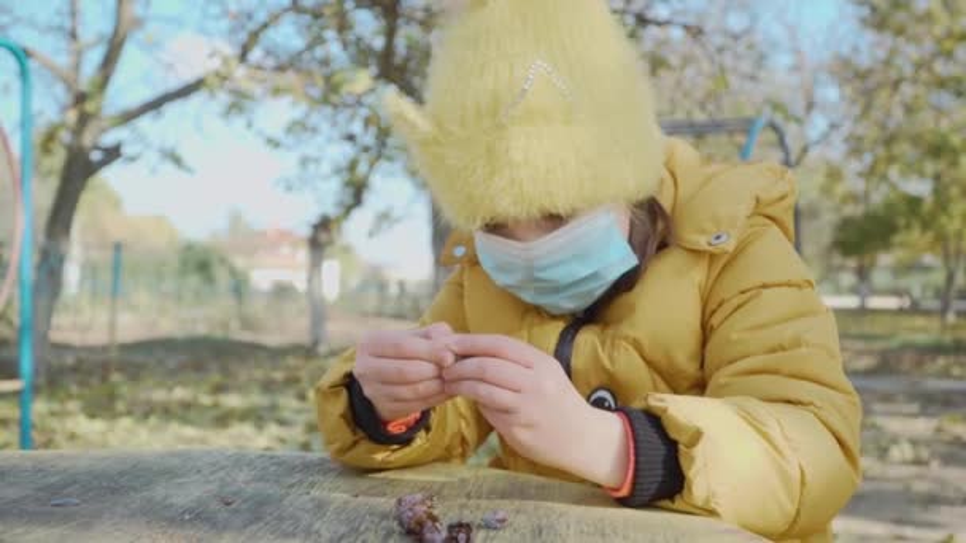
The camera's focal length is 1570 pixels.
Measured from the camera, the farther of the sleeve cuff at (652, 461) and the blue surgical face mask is the blue surgical face mask.
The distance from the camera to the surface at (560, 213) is 1.33 m.
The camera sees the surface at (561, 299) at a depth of 1.39 m.
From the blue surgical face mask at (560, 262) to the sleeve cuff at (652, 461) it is 0.24 m.
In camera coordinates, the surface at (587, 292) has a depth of 1.39 m.
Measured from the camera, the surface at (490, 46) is 1.31 m away.
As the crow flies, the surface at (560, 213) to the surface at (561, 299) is 0.10 m.
